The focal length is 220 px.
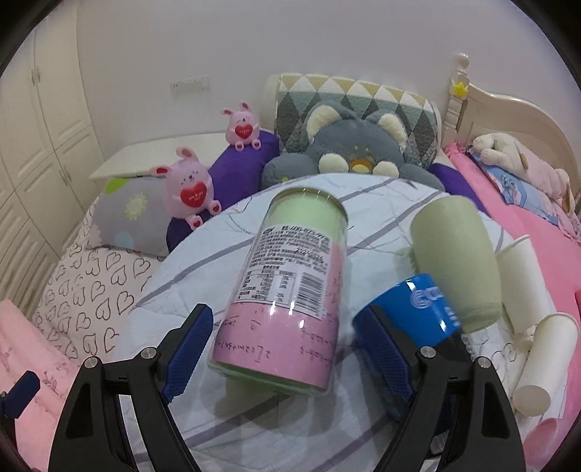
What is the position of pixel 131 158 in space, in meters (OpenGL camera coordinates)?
(-0.875, 0.510, -0.962)

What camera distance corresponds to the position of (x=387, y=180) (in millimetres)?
294

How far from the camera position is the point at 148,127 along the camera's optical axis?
1.043m

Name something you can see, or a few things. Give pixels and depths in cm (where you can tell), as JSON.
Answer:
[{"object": "blue cup", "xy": [418, 312], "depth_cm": 10.3}, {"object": "clear cylindrical cup", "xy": [287, 291]}, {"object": "grey plush", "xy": [349, 156], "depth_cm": 66.4}, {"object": "green cup", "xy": [458, 261], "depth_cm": 12.9}, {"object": "pale striped quilt", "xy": [203, 261], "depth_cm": 19.5}]

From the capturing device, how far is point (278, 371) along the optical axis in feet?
0.274

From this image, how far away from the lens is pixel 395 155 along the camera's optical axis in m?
0.649

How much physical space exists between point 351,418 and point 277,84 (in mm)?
972

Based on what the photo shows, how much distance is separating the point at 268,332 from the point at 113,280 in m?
0.868

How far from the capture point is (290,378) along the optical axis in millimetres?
83

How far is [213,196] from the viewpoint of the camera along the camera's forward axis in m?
0.462

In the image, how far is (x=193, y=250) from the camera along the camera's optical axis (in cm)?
20.6

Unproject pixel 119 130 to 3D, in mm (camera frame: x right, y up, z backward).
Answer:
(-1152, 807, -1047)

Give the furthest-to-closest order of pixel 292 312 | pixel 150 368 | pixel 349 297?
pixel 349 297, pixel 292 312, pixel 150 368

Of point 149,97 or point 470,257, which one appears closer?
point 470,257

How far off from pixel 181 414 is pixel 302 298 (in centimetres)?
11.9

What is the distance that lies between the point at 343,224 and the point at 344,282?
5.2 centimetres

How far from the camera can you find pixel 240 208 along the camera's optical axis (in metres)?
0.248

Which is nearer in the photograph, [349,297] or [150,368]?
[150,368]
